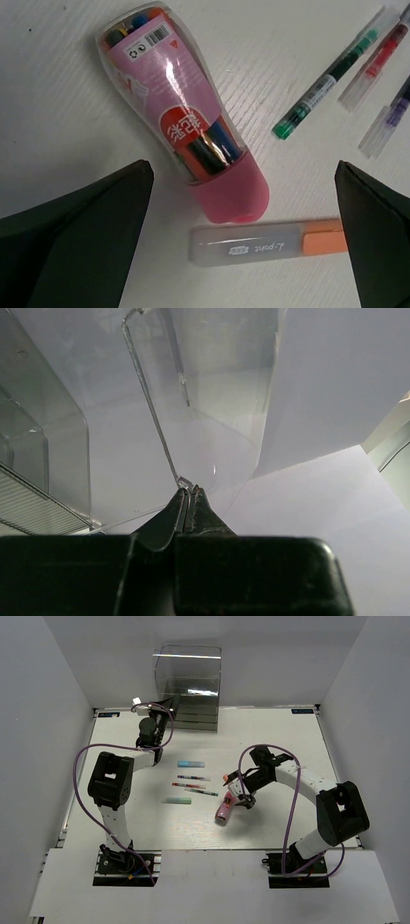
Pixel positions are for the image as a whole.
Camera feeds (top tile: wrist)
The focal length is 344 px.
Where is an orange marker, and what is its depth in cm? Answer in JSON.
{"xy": [266, 241], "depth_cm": 22.9}
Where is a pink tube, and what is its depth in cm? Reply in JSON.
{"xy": [188, 127], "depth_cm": 17.8}
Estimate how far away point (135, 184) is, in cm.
13.2
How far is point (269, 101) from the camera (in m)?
0.239
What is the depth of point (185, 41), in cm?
17.7
